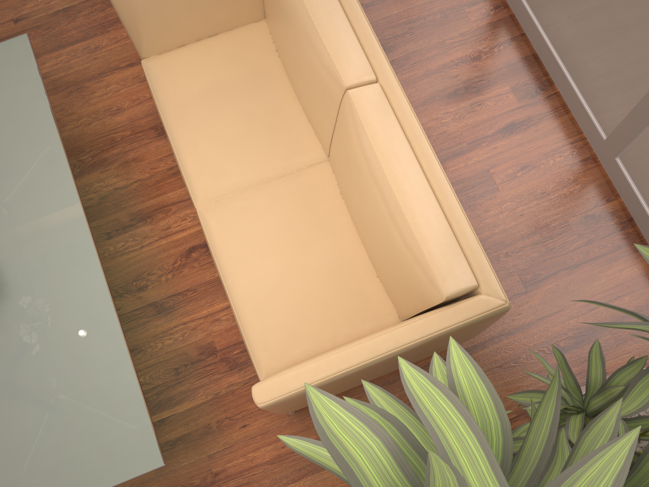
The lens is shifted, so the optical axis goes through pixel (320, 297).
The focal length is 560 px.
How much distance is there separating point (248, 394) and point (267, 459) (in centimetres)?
30

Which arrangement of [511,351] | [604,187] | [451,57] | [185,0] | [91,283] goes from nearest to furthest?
[91,283] < [185,0] < [511,351] < [604,187] < [451,57]

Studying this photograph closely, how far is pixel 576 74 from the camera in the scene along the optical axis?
2620mm

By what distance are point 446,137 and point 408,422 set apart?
2.30m

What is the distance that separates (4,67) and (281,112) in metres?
1.15

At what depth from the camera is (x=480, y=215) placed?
267 centimetres

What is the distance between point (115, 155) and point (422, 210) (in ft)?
5.74

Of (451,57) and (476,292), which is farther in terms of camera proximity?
(451,57)

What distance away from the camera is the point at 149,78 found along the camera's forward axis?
2444mm

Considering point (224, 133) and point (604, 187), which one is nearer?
point (224, 133)

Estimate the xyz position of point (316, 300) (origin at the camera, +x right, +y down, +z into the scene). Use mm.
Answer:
(-15, 12, 2164)

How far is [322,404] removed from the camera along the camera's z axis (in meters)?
0.59

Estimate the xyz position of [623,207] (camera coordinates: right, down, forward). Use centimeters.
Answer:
(144, -43, 265)

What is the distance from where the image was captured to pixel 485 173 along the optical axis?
8.91 ft

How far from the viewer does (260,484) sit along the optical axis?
2414 millimetres

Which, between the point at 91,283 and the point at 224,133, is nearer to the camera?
the point at 91,283

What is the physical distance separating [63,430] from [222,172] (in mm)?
1151

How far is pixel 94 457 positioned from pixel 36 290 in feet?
2.14

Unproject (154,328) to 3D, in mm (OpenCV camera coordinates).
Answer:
(-770, 143, 2593)

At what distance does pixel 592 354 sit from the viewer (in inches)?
73.2

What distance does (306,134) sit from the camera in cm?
236

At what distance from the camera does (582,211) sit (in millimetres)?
2652

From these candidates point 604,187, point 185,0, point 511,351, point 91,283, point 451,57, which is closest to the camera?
point 91,283
